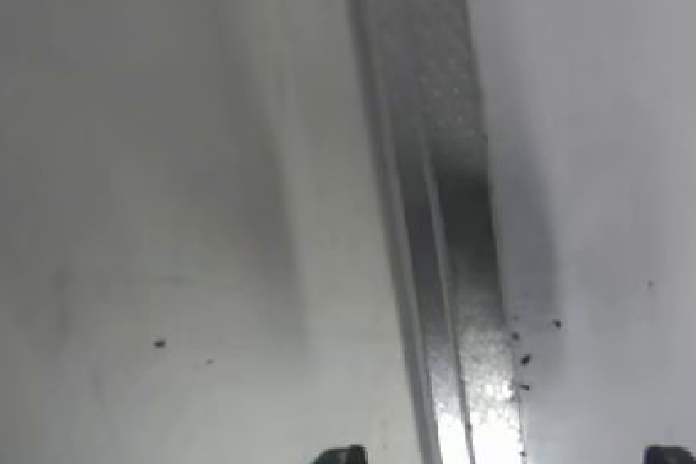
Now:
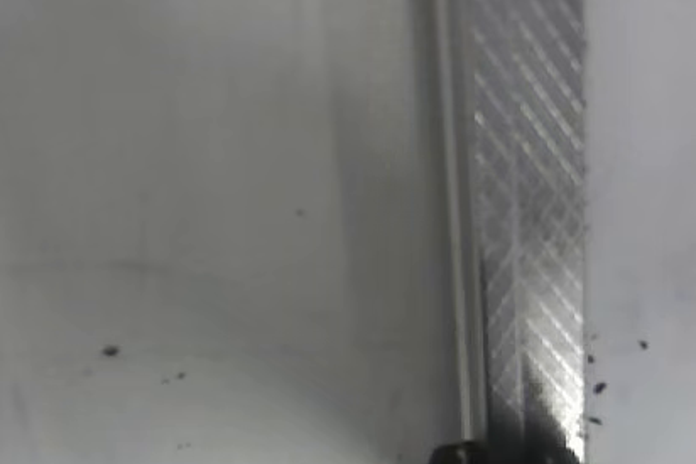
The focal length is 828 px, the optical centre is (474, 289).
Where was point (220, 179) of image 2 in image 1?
[227, 214]
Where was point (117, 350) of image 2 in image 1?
[164, 342]
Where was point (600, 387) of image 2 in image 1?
[526, 359]
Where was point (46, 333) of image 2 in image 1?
[114, 329]
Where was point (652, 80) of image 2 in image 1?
[538, 120]
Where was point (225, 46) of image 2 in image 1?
[225, 121]
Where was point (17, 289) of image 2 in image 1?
[93, 298]
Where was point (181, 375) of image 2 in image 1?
[208, 358]
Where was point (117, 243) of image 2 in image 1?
[159, 263]
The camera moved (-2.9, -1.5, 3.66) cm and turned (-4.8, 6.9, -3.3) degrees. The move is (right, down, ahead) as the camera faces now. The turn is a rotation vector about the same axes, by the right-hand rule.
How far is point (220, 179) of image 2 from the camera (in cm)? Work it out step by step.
Match in image 1: (227, 214)
Lens distortion: small
With the camera's turn undone = (227, 214) rotated by (4.8, -6.9, 3.3) degrees = (117, 120)
Shift in x = 117 - 220 = -103 px
Pixels from centre = 117 - 474 = -357 px
Depth = (focal length * move right - pixels from centre * move ahead) / shift = (828 * (-2.9) - (-357) * 3.66) / (-103) = (-2401.2 - (-1306.62)) / (-103) = -1094.58 / (-103) = 10.6 cm
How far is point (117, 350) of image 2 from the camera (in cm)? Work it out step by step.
Match in image 1: (164, 342)
Lens distortion: small
With the camera's turn undone = (164, 342) rotated by (4.8, -6.9, 3.3) degrees = (44, 252)
Shift in y = 252 - 350 = -98 px
Pixels from centre = 252 - 289 = -37 px
Depth = (focal length * move down - pixels from centre * move ahead) / shift = (828 * (-1.5) - (-37) * 3.66) / (-98) = (-1242 - (-135.42)) / (-98) = -1106.58 / (-98) = 11.3 cm
